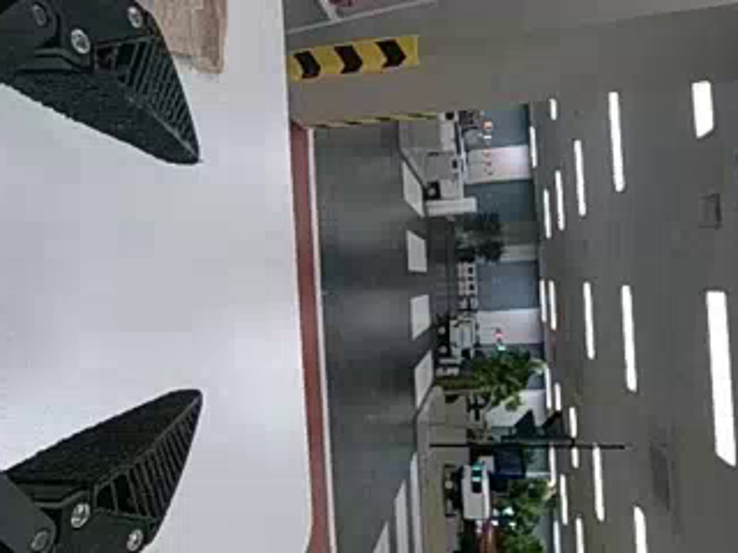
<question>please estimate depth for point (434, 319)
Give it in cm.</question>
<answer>893.9 cm</answer>
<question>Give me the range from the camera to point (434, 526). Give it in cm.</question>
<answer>691.8 cm</answer>
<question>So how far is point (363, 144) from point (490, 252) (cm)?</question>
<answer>678.6 cm</answer>
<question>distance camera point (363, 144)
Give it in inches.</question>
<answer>181.1 in</answer>
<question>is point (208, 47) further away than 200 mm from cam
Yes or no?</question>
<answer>yes</answer>
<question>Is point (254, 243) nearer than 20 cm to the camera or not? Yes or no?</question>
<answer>no</answer>
